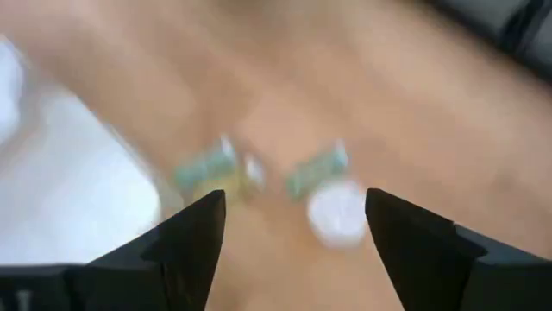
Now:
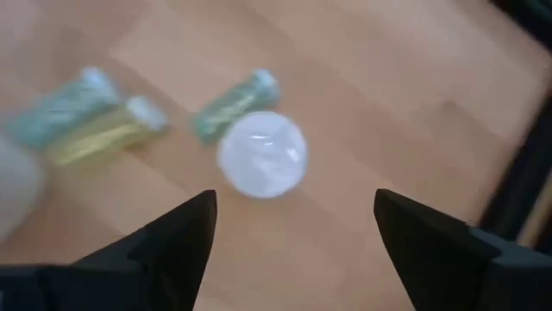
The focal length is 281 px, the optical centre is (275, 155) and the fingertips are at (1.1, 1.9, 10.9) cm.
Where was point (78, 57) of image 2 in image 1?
[213, 129]
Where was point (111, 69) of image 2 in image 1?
[233, 138]
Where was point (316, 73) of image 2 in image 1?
[382, 147]
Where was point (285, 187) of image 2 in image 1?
[355, 239]
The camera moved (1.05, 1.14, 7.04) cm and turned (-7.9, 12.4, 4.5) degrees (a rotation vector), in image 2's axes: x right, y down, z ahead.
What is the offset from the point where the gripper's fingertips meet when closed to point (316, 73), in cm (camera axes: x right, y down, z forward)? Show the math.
In image 1: (382, 147)
Lens distortion: small
Without the rotation = (382, 147) rotated by (7.9, -12.4, -4.5) degrees = (315, 103)
Shift in y = 103 - 73 = 30 px
Pixels from centre = 103 - 155 = -52 px
Depth = (focal length * move down - pixels from centre * move ahead) / shift = (281 * 1.14 - (-52) * 7.04) / 30 = (320.34 - (-366.08)) / 30 = 686.42 / 30 = 22.9 cm
Right of the camera = (x - centre x) * depth / focal length = (316 - 275) * 22.9 / 281 = 3.3 cm
Down from the camera = (y - centre y) * depth / focal length = (73 - 155) * 22.9 / 281 = -6.7 cm
From the fingertips = (right, down, depth) - fingertips = (3.3, -6.7, 22.9) - (1.1, 1.9, 10.9) = (2.2, -8.6, 12.0) cm
If I closed now, would that point be between the fingertips? no
